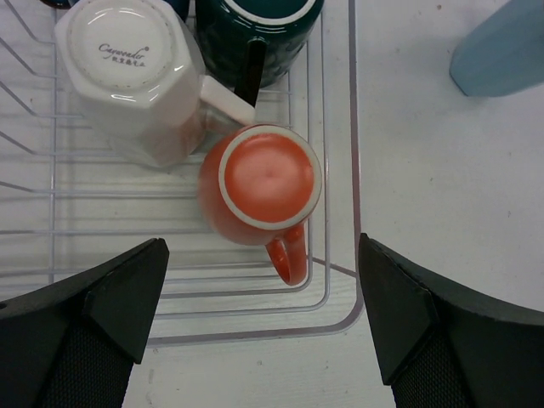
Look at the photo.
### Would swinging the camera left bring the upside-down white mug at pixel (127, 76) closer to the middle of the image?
yes

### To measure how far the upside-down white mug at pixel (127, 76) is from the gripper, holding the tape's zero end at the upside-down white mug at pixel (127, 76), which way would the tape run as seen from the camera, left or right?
right

